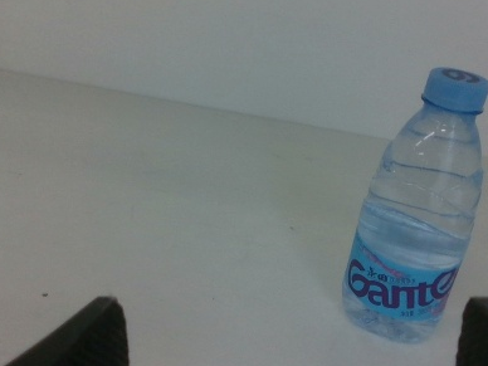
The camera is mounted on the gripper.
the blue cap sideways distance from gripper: Right by 0.090 metres.
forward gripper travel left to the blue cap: 0.187 metres.
